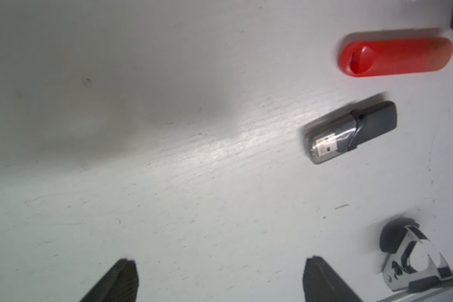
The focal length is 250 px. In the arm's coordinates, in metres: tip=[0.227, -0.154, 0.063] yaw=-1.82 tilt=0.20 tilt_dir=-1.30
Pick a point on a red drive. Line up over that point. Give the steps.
Red drive: at (368, 58)
Where the gripper would land: (208, 184)
Offset right in the image ≈ 0.084 m
Offset up in the image ≈ 0.067 m
Image right, in the arm's axes = (cos(yaw), sin(yaw)) = (cos(-1.82), sin(-1.82)) = (-0.247, -0.969)
Image up, in the arm's axes = (-sin(yaw), cos(yaw)) = (0.969, -0.247)
Move = offset right × image right + offset up × image up = 0.084 × (-0.247, -0.969) + 0.067 × (0.969, -0.247) = (0.044, -0.098) m
New position = tip + move = (0.227, -0.154) + (0.044, -0.098) = (0.271, -0.252) m
Length of the move = √(0.044² + (-0.098)²) = 0.107 m
Lined up to begin with (within 0.02 m)? 0.107 ≥ 0.02, so no
